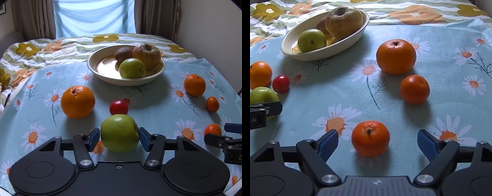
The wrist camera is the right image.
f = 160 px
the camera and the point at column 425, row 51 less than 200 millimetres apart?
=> no
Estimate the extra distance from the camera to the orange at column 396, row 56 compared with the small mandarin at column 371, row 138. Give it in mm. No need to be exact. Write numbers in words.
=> sixty-one millimetres
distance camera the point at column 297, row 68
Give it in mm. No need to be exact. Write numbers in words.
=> two hundred ninety-one millimetres
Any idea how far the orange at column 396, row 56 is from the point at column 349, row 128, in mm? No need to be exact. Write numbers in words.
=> one hundred twelve millimetres
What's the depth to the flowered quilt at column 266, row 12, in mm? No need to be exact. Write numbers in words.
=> one thousand twelve millimetres
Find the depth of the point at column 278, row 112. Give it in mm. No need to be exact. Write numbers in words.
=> one hundred ninety-seven millimetres
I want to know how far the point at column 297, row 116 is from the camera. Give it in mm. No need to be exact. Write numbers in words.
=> two hundred seventeen millimetres
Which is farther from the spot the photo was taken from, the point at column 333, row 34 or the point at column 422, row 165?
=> the point at column 333, row 34
